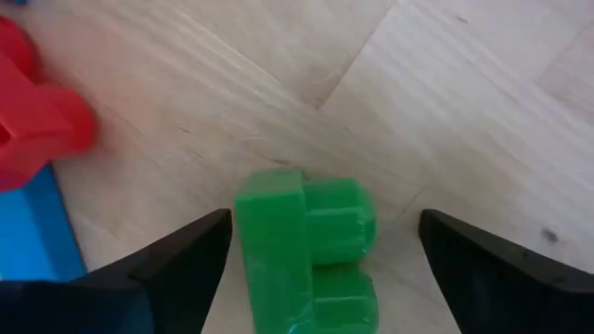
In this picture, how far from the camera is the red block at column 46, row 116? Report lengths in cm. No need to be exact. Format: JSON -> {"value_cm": 9}
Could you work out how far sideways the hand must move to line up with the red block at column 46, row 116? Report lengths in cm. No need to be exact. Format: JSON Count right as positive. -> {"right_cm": -8}
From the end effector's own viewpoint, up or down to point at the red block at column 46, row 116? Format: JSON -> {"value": "up"}
